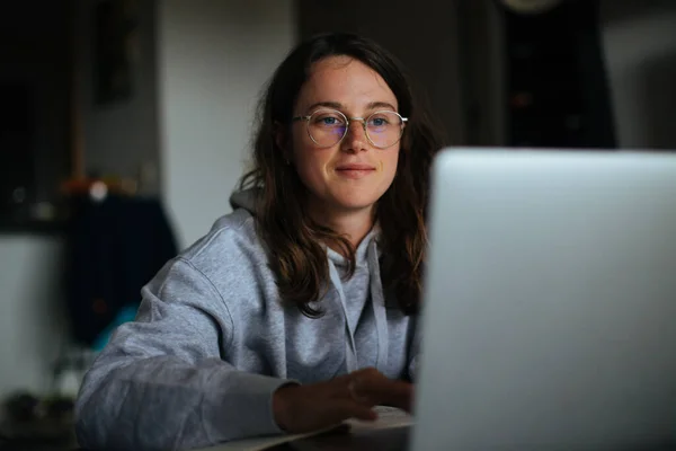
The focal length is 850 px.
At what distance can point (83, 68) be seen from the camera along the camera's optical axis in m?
4.43

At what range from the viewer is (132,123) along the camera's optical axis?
13.6ft

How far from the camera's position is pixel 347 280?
137 cm

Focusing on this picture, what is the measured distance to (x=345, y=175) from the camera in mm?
1315

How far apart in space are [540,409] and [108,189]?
3466 millimetres

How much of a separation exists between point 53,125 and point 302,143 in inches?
130

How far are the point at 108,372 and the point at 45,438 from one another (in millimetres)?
2795

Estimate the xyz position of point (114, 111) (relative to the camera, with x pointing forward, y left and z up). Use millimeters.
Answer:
(4281, 1120, 573)

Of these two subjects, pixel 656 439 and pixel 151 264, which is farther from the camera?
pixel 151 264

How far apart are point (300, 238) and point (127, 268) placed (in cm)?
244

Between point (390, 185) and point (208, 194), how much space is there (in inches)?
106

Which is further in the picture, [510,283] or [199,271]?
[199,271]

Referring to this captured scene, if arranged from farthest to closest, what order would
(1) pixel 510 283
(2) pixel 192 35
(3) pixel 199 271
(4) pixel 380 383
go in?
(2) pixel 192 35 → (3) pixel 199 271 → (4) pixel 380 383 → (1) pixel 510 283

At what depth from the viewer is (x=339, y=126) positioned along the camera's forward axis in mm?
1328

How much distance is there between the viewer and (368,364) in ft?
4.44

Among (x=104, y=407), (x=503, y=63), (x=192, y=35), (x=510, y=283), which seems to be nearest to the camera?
(x=510, y=283)

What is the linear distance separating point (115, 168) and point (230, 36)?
2.90 feet

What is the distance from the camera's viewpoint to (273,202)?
1364 mm

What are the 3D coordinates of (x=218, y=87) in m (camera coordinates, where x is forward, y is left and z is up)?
(4.10, 0.58, 0.66)

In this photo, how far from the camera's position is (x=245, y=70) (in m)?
4.15

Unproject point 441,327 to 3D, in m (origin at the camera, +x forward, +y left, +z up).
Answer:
(0.60, -0.07, -0.07)

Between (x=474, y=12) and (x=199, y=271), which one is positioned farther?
(x=474, y=12)

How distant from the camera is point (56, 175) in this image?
429 cm
